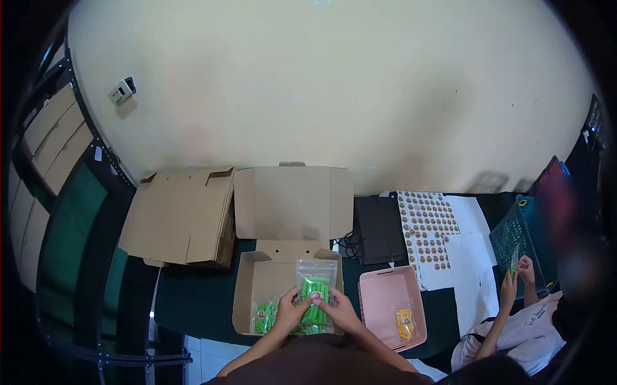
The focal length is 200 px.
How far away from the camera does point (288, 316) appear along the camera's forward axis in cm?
38.4

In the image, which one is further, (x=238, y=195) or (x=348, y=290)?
(x=238, y=195)

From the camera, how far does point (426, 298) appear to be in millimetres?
602

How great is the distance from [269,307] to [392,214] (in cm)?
65.8

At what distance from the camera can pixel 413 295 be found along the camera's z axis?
61.3 centimetres

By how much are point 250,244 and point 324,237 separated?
31.2 centimetres

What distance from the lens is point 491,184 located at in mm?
903

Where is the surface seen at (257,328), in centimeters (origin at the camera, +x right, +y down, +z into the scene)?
(-19.0, 46.4, 55.1)

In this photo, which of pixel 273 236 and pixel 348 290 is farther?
pixel 273 236

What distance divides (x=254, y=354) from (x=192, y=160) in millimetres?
715

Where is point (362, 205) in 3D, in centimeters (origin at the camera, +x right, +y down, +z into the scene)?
(23.3, 4.7, 88.3)

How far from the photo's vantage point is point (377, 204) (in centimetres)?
89.1

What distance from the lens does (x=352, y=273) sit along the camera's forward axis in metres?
0.70

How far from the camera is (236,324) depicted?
0.52 meters

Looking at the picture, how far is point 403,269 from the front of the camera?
2.261 feet

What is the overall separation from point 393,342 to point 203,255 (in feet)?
2.35

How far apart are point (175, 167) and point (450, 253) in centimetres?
129.5

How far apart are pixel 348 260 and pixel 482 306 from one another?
709mm

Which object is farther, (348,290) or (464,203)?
(464,203)

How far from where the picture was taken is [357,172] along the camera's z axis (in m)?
0.81

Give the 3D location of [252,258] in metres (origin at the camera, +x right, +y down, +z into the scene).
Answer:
(-0.223, 0.236, 0.693)
